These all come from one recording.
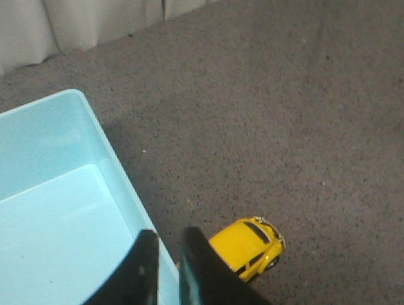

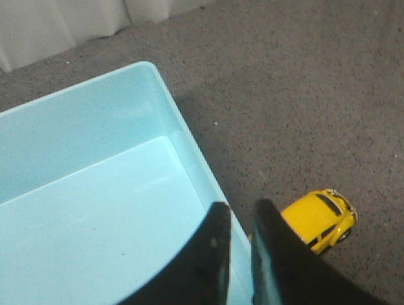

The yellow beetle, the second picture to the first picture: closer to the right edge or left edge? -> left edge
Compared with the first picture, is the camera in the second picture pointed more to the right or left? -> left
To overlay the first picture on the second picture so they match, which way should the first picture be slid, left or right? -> right
